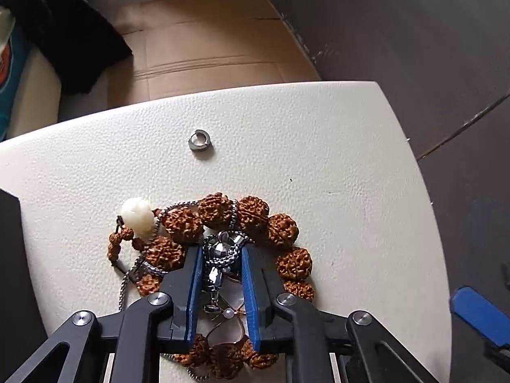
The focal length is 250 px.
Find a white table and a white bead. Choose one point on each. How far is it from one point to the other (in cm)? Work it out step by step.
White table: at (341, 167), depth ≈ 14.8 cm
White bead: at (137, 214), depth ≈ 11.5 cm
Gap across the image ≈ 12.0 cm
Depth gap = 14.8 - 11.5 = 3.3 cm
Distance = √(gap across the image² + depth gap²) = √(12.0² + 3.3²) = 12.4 cm
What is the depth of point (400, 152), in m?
0.155
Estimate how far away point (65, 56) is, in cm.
48.7
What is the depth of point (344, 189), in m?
0.144
